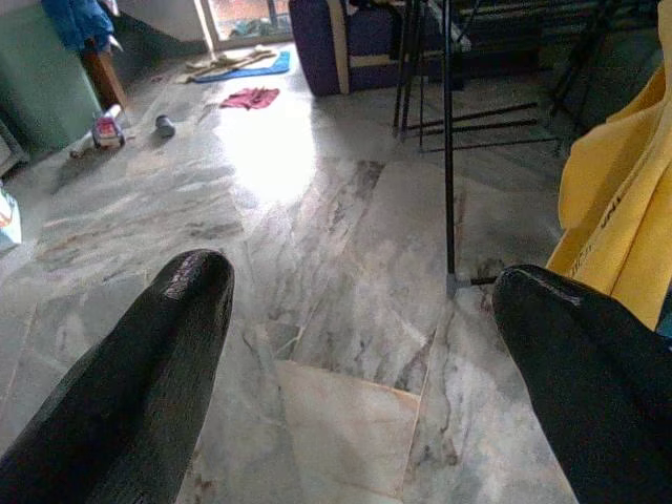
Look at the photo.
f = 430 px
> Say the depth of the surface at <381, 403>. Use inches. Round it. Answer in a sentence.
The surface at <381, 403> appears at a camera distance of 33 in.
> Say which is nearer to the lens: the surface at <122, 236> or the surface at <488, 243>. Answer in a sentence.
Between the surface at <122, 236> and the surface at <488, 243>, the lens is nearest to the surface at <488, 243>.
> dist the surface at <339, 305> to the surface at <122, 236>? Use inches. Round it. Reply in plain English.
Straight-line distance, the surface at <339, 305> to the surface at <122, 236>: 29 in.
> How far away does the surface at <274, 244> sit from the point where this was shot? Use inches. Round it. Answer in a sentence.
The camera depth at the surface at <274, 244> is 48 in.
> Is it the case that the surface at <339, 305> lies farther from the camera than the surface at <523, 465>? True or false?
true
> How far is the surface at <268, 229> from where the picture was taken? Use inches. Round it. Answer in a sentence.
The surface at <268, 229> lies at roughly 50 in from the camera.
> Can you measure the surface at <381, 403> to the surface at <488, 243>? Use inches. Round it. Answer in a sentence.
Measured point to point, the surface at <381, 403> and the surface at <488, 243> are 21 in apart.
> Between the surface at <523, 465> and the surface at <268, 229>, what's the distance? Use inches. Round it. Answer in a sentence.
A straight line from the surface at <523, 465> to the surface at <268, 229> would be 34 in long.
